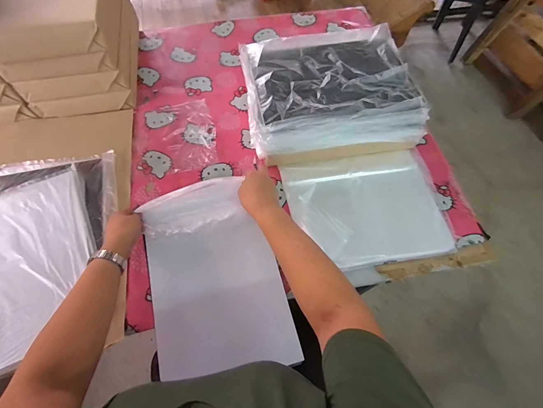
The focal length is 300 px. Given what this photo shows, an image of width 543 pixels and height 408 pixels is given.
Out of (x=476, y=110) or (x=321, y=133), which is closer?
(x=321, y=133)

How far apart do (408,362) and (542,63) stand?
1.673 meters

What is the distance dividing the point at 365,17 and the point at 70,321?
1.171 metres

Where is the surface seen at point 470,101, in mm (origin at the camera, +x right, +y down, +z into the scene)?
(1201, -619, 1827)

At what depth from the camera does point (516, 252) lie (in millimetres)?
1463

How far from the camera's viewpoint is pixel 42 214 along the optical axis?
0.652 meters

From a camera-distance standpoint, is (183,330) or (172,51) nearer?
(183,330)

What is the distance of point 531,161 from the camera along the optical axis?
1656 mm

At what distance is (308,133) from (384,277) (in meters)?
0.346

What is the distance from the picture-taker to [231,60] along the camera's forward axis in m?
0.901

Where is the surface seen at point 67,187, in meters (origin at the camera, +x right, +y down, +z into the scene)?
(-0.484, -0.039, 0.685)

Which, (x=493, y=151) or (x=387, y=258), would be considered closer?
(x=387, y=258)

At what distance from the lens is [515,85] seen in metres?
1.703

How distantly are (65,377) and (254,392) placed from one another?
25.6cm

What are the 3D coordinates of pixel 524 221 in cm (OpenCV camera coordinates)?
(120.6, 8.0, 146.5)

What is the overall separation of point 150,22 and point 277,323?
5.043 ft

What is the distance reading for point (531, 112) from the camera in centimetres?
166.3

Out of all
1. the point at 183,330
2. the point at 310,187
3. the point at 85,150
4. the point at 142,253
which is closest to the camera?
the point at 183,330

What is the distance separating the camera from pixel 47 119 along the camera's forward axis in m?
0.771

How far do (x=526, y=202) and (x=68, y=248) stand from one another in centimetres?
204.5

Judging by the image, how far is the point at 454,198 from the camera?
70.9cm

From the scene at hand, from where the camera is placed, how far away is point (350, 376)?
29.3 cm

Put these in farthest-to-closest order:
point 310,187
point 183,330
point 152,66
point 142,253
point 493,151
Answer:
1. point 493,151
2. point 152,66
3. point 310,187
4. point 142,253
5. point 183,330
